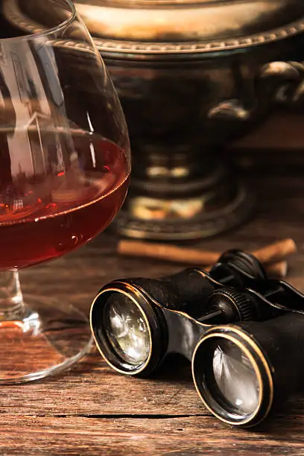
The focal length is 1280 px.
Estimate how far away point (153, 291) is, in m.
0.64
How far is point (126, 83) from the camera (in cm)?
73.8
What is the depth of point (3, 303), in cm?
69.9
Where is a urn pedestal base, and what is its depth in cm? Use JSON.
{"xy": [182, 196], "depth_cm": 80.9}
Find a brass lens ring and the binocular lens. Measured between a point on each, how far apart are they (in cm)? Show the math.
Brass lens ring: at (255, 365), depth ≈ 58.5 cm
Binocular lens: at (227, 378), depth ≈ 61.0 cm
Offset across the image ≈ 1.5 cm
Depth offset = 61.0 − 58.5 = 2.5 cm
Total distance = √(offset across the image² + depth offset²) = √(1.5² + 2.5²) = 2.9 cm
